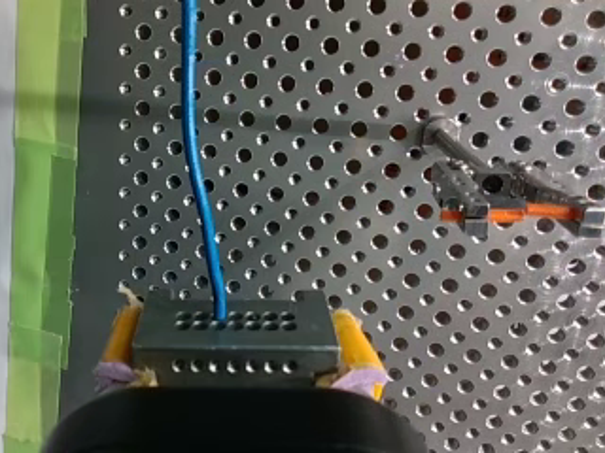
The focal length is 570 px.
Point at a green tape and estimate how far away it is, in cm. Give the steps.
Pixel: (40, 189)
Edge pixels: (14, 225), (73, 227)
Apparent size = √((73 − 14)² + (227 − 225)²) = 59 px
True size ≈ 3.9 cm
Distance from the camera = focal length × true size / apparent size = 570 × 3.9 / 59 = 37.7 cm
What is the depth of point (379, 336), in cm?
33.4
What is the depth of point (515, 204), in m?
0.15
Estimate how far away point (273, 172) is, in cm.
31.7
